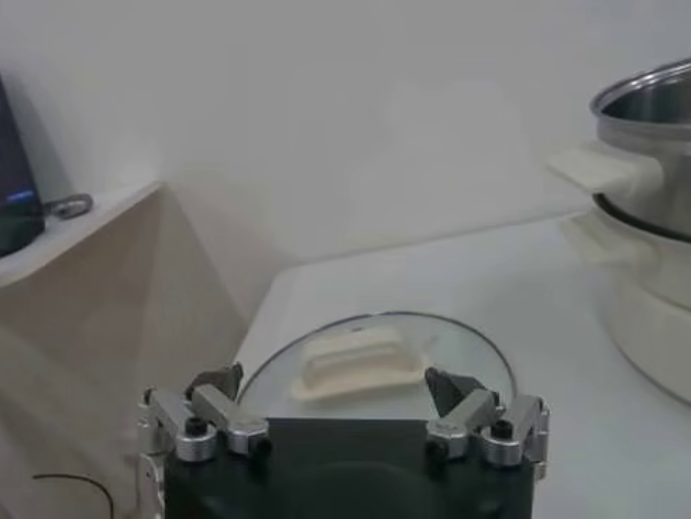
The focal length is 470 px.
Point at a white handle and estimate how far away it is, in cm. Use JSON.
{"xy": [612, 172], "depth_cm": 30.0}
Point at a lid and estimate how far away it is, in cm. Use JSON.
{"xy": [454, 349], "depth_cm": 48.5}
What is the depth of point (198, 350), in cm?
93.1
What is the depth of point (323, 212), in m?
0.766
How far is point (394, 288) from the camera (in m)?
0.638
